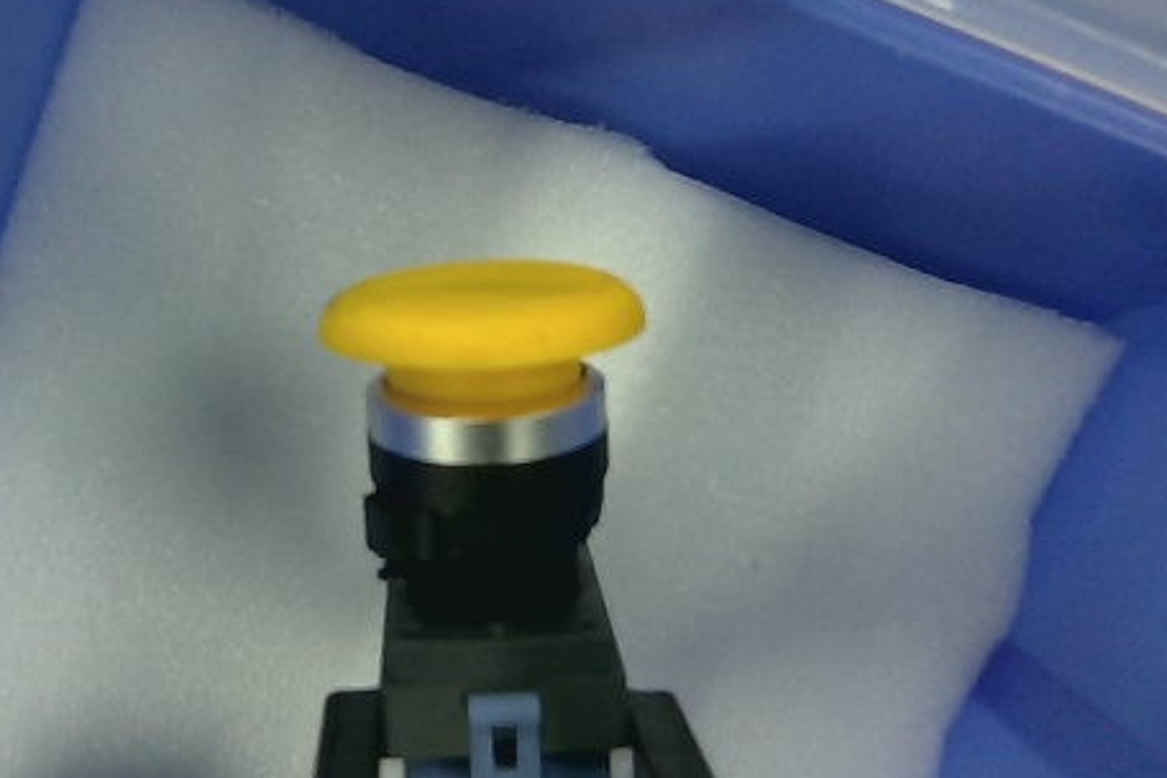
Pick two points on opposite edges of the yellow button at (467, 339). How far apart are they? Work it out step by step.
True size ≈ 3.6 cm
Opposite edges: (323, 339), (628, 339)
Apparent size = 628 − 323 = 305 px
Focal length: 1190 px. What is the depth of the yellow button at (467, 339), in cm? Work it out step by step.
Distance from the camera = focal length × true size ÷ apparent size = 1190 × 3.6 ÷ 305 = 14.0 cm
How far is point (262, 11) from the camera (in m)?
0.18
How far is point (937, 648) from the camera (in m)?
0.20
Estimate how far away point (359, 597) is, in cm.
19.6
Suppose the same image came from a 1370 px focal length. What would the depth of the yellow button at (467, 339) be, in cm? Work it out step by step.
Distance from the camera = focal length × true size ÷ apparent size = 1370 × 3.6 ÷ 305 = 16.2 cm
